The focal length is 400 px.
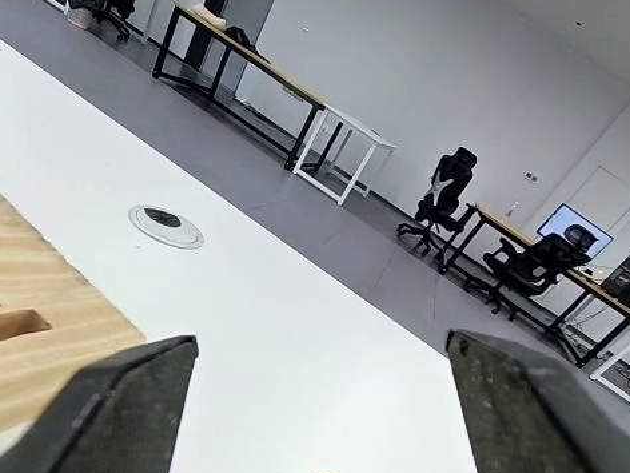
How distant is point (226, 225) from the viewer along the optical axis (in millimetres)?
426

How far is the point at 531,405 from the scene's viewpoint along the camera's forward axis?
0.198ft

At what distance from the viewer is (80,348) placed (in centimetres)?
16.5

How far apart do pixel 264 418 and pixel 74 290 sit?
0.388 feet

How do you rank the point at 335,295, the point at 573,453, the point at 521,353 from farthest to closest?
the point at 335,295 → the point at 521,353 → the point at 573,453

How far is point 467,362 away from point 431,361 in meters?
0.329

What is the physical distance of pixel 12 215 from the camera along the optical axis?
0.225 m

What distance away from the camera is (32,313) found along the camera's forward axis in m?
0.170

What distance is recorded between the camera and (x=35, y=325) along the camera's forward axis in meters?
0.172

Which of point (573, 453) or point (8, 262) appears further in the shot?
point (8, 262)

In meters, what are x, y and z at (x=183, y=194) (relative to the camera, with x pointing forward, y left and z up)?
(0.440, 0.136, 0.042)

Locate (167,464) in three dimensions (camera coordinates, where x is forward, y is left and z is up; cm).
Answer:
(8.5, 3.3, -5.0)

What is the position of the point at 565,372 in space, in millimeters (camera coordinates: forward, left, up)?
(64, -42, -23)

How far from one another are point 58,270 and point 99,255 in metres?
0.093

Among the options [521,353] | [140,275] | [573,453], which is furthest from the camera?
[140,275]

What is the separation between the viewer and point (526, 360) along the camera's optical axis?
6.8cm

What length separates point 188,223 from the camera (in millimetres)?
389

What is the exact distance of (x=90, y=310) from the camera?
0.186 meters

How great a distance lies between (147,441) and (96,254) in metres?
0.245

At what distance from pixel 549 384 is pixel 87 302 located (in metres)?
0.193

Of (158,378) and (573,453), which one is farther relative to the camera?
(158,378)

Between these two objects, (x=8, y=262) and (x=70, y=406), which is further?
(x=8, y=262)
